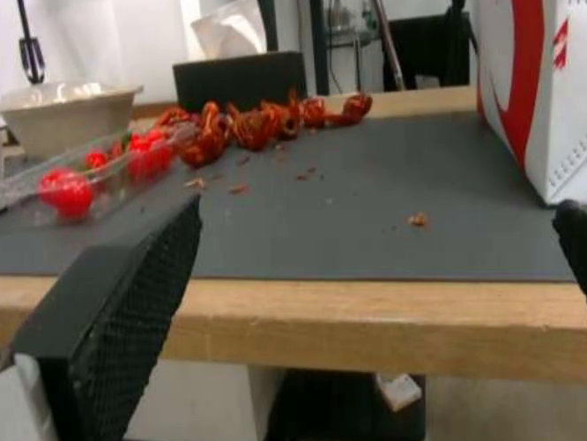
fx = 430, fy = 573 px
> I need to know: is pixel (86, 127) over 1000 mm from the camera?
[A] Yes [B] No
[B]
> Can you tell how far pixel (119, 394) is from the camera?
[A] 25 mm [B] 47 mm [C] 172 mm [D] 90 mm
[D]
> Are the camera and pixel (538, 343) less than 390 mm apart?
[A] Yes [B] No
[A]
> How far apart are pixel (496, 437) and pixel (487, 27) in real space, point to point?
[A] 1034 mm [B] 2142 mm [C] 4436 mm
[A]
